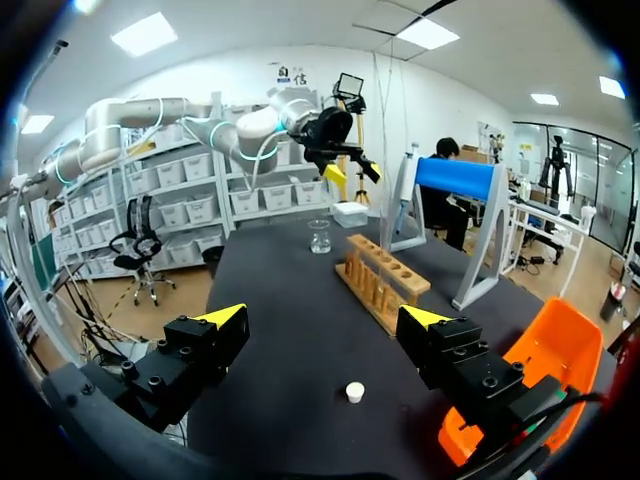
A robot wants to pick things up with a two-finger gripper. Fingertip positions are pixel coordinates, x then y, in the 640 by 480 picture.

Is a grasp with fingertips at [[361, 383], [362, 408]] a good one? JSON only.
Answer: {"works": true}

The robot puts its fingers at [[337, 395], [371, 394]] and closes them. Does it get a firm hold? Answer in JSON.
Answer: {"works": true}

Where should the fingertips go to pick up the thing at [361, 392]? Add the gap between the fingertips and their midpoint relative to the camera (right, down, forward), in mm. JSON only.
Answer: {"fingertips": [[337, 394], [371, 396]], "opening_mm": 43, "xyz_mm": [38, 204, 206]}

